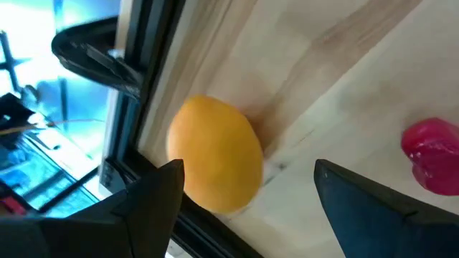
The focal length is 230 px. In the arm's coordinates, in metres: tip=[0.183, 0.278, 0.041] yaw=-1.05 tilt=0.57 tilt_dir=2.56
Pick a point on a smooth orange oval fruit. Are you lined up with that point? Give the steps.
Smooth orange oval fruit: pixel (216, 153)
Going straight down, the gripper lands at: (282, 128)
Offset right in the picture ≈ -0.025 m
Offset up in the picture ≈ -0.005 m
Picture right, in the arm's axes = (cos(yaw), sin(yaw)) = (cos(-1.05), sin(-1.05)) = (0.498, -0.867)
Picture up, in the arm's axes = (-sin(yaw), cos(yaw)) = (0.867, 0.498)
Move = offset right · picture right + offset up · picture up = -0.025 · (0.498, -0.867) + (-0.005) · (0.867, 0.498) = (-0.017, 0.019) m
Target = tip + move = (0.183, 0.278) + (-0.017, 0.019) = (0.166, 0.297) m
Length of the move = √((-0.017)² + 0.019²) = 0.025 m
Lined up (within 0.02 m)? 0.025 ≥ 0.02, so no
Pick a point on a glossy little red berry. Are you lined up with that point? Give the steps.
Glossy little red berry: pixel (434, 165)
Going straight down, the gripper lands at: (282, 128)
Offset right in the picture ≈ 0.067 m
Offset up in the picture ≈ 0.015 m (measured parallel to the ground, though from here the point appears below the landing spot)
Picture right, in the arm's axes = (cos(yaw), sin(yaw)) = (cos(-1.05), sin(-1.05)) = (0.498, -0.867)
Picture up, in the arm's axes = (-sin(yaw), cos(yaw)) = (0.867, 0.498)
Move = offset right · picture right + offset up · picture up = 0.067 · (0.498, -0.867) + 0.015 · (0.867, 0.498) = (0.046, -0.051) m
Target = tip + move = (0.183, 0.278) + (0.046, -0.051) = (0.229, 0.227) m
Length of the move = √(0.046² + (-0.051)²) = 0.069 m
Lined up (within 0.02 m)? 0.069 ≥ 0.02, so no
